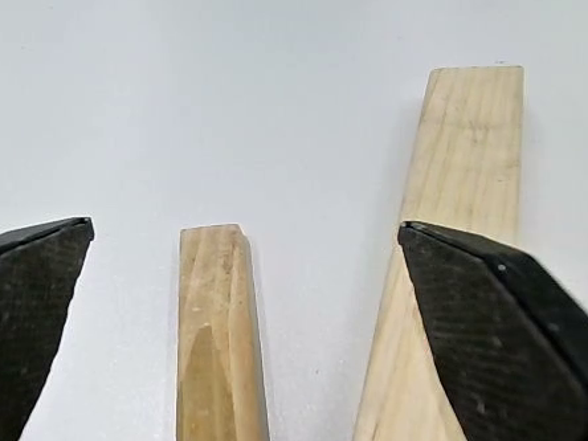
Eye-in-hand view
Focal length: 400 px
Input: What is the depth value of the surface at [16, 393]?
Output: 0.071 m.
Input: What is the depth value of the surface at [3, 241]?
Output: 0.070 m.
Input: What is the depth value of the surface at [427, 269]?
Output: 0.092 m.
